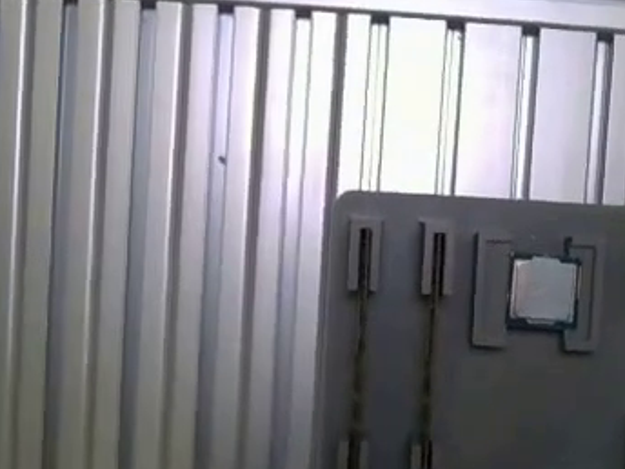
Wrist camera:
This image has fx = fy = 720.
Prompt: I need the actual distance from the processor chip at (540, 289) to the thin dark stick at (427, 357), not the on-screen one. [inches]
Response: Straight line: 2.6 inches.

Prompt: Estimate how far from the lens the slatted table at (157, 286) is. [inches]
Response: It's roughly 15.0 inches from the lens.

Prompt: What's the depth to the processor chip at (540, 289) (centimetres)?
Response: 35.0 centimetres from the camera.

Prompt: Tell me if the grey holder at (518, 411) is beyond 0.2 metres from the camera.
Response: Yes.

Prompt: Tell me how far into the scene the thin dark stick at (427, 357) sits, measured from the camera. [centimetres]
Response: Close to 36.2 centimetres.

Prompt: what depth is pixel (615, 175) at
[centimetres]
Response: Looks like 36.6 centimetres.

